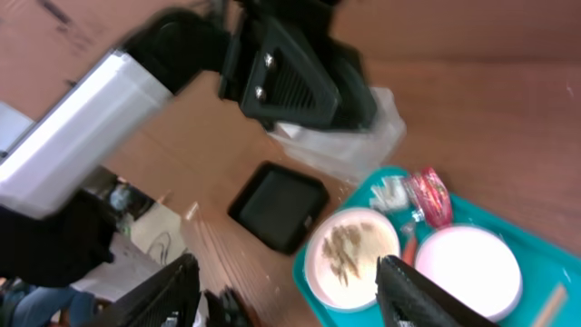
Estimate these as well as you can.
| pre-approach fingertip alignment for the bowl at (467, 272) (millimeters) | 244 to the right, 231 down |
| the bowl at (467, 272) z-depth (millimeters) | 399 |
